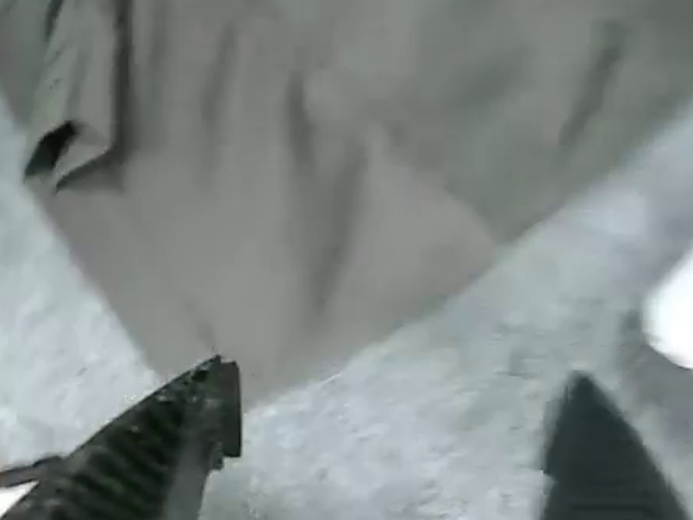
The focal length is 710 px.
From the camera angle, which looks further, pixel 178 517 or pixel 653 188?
pixel 653 188

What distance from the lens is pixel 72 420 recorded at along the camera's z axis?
20.7 cm

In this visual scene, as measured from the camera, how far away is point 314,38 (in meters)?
0.185

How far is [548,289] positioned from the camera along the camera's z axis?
214 millimetres

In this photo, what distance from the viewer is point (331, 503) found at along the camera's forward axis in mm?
227

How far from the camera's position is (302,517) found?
227 mm

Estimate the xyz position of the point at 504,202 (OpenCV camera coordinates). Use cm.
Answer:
(4.4, -1.6, 20.4)

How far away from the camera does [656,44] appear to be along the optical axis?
0.196m

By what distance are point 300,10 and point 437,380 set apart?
0.114 m

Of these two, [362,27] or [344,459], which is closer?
[362,27]

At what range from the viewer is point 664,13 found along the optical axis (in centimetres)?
19.4

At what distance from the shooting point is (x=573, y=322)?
0.716 ft

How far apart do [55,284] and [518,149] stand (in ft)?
0.441

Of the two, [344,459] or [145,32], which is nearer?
[145,32]

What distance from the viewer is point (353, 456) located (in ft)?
0.732

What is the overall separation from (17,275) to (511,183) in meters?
0.140

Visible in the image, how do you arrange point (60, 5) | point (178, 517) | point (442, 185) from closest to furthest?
1. point (178, 517)
2. point (60, 5)
3. point (442, 185)

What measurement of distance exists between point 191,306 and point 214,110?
2.21 inches

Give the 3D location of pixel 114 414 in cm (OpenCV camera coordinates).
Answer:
(-7.0, 4.7, 20.9)

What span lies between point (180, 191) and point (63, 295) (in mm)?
46

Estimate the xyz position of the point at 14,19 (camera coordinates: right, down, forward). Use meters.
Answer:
(-0.083, -0.061, 0.175)

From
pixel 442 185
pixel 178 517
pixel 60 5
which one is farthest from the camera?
pixel 442 185

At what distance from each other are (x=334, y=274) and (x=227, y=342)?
0.038 metres
